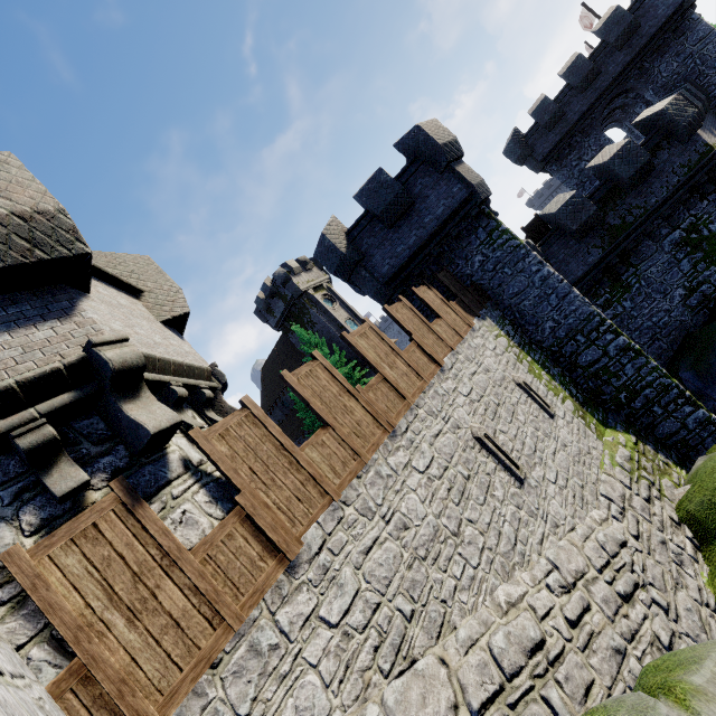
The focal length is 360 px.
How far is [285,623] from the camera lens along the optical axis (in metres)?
4.29

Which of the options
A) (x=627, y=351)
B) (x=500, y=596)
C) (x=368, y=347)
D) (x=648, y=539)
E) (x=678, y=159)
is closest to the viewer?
(x=500, y=596)

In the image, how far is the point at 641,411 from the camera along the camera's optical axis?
13.2m

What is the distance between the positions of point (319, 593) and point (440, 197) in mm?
13281

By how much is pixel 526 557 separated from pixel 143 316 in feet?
28.5

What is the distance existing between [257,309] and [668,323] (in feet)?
123

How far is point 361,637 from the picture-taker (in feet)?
15.2

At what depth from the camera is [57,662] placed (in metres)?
3.24

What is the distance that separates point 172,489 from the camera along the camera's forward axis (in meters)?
4.54

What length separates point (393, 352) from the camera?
339 inches

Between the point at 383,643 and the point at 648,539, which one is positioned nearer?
the point at 383,643

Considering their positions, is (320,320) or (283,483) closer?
(283,483)

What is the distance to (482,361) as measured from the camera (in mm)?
10648

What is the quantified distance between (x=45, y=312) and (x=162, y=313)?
2972mm

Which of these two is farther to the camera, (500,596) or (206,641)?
(500,596)

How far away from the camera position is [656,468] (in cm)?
1150

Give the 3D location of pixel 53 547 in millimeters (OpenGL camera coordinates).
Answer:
(-3092, -1923, -3631)

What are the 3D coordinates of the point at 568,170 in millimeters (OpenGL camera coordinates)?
(15325, 13618, -26016)

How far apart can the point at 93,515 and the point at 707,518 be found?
13752mm

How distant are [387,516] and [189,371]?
4.41m

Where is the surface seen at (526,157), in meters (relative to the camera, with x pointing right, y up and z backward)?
(12.42, 14.81, -26.41)

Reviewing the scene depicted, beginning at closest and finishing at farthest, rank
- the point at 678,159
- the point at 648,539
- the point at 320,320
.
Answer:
the point at 648,539, the point at 678,159, the point at 320,320

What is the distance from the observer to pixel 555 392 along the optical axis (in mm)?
11992
